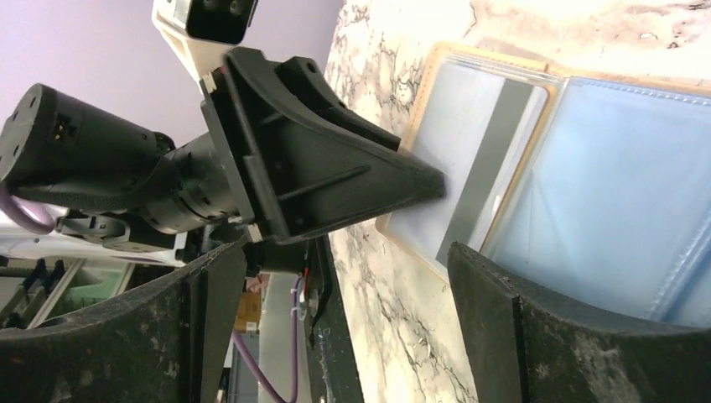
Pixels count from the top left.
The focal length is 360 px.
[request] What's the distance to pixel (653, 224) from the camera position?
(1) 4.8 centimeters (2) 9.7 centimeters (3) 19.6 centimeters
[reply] (2) 9.7 centimeters
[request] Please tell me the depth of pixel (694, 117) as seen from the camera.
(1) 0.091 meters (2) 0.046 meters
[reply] (1) 0.091 meters
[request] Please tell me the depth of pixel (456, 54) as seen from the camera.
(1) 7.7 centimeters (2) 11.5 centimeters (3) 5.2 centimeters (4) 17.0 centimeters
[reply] (4) 17.0 centimeters
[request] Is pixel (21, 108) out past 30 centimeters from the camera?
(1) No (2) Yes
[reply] (1) No
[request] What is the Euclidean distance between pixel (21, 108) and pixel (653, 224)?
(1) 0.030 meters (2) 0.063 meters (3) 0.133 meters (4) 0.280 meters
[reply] (4) 0.280 meters
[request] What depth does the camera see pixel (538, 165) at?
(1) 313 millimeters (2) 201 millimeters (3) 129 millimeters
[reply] (3) 129 millimeters
